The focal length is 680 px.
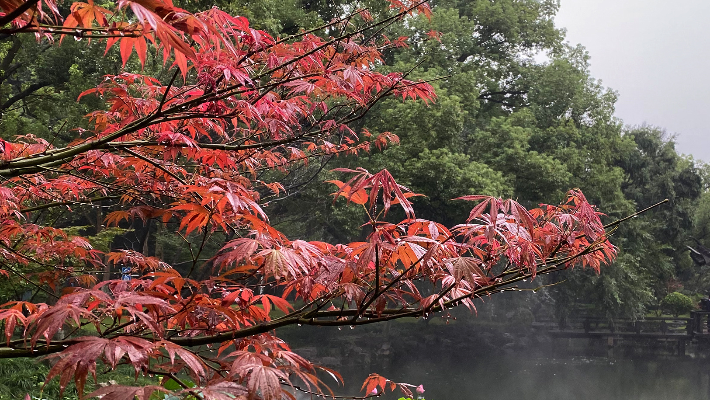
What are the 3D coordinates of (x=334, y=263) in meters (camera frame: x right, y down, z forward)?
(-0.05, 0.15, 1.63)

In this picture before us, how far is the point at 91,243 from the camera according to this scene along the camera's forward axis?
16.3 feet

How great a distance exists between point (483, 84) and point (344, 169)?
1529 cm

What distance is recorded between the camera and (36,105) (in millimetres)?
9399

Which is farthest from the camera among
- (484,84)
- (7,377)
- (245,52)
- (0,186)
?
(484,84)

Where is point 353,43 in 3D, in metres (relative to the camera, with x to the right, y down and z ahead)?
(0.00, -0.69, 3.07)

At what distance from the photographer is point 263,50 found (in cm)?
214

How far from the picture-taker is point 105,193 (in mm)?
2680

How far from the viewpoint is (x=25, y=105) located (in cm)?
1000

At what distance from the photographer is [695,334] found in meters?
16.9

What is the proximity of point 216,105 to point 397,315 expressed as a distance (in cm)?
85

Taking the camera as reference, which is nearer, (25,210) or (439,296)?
(439,296)

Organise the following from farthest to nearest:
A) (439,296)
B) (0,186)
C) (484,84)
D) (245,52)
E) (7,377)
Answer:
(484,84), (7,377), (0,186), (245,52), (439,296)

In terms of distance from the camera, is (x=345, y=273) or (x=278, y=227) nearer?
(x=345, y=273)

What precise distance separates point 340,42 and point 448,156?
30.7 ft

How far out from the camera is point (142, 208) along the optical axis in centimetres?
228

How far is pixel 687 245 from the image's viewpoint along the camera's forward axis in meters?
17.8

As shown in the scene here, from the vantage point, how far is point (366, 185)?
1.90 metres

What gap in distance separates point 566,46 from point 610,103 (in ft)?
7.17

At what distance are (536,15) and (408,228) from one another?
16800mm

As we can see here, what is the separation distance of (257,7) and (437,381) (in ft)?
22.4

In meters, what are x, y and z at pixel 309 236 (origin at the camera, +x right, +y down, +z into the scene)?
(-0.86, 0.73, 13.54)

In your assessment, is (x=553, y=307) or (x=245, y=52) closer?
(x=245, y=52)
